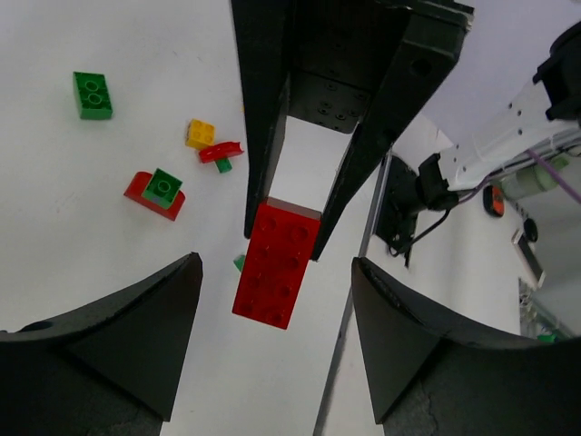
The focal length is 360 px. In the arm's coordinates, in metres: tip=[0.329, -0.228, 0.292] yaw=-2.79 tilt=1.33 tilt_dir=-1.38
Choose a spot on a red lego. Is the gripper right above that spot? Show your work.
Red lego: at (285, 231)
Spot straight below the gripper: (235, 280)
Gap right in the image ≈ 0.014 m
Gap up in the image ≈ 0.021 m
Image right, in the arm's axes = (cos(yaw), sin(yaw)) = (cos(-2.79), sin(-2.79)) = (-0.939, -0.344)
Image up, in the arm's axes = (-sin(yaw), cos(yaw)) = (0.344, -0.939)
Move = gap right * image right + gap up * image up = 0.014 * (-0.939, -0.344) + 0.021 * (0.344, -0.939) = (-0.006, -0.025) m
Target = tip + move = (0.329, -0.228) + (-0.006, -0.025) = (0.323, -0.253) m
Distance to move = sqrt((-0.006)^2 + (-0.025)^2) = 0.026 m
Lined up (within 0.02 m)? 0.026 >= 0.02, so no
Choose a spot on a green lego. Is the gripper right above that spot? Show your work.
Green lego: at (222, 163)
Spot straight below the gripper: (235, 280)
Gap right in the image ≈ 0.074 m (measured parallel to the ground, though from here the point appears left of the landing spot)
Gap up in the image ≈ 0.214 m
Image right, in the arm's axes = (cos(yaw), sin(yaw)) = (cos(-2.79), sin(-2.79)) = (-0.939, -0.344)
Image up, in the arm's axes = (-sin(yaw), cos(yaw)) = (0.344, -0.939)
Move = gap right * image right + gap up * image up = 0.074 * (-0.939, -0.344) + 0.214 * (0.344, -0.939) = (0.004, -0.226) m
Target = tip + move = (0.329, -0.228) + (0.004, -0.226) = (0.333, -0.454) m
Distance to move = sqrt(0.004^2 + (-0.226)^2) = 0.226 m
Lined up (within 0.02 m)? 0.226 >= 0.02, so no
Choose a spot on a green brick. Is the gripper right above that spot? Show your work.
Green brick: at (92, 94)
Spot straight below the gripper: (235, 280)
Gap right in the image ≈ -0.092 m
Gap up in the image ≈ 0.236 m
Image right, in the arm's axes = (cos(yaw), sin(yaw)) = (cos(-2.79), sin(-2.79)) = (-0.939, -0.344)
Image up, in the arm's axes = (-sin(yaw), cos(yaw)) = (0.344, -0.939)
Move = gap right * image right + gap up * image up = -0.092 * (-0.939, -0.344) + 0.236 * (0.344, -0.939) = (0.168, -0.190) m
Target = tip + move = (0.329, -0.228) + (0.168, -0.190) = (0.497, -0.418) m
Distance to move = sqrt(0.168^2 + (-0.190)^2) = 0.254 m
Lined up (within 0.02 m)? 0.254 >= 0.02, so no
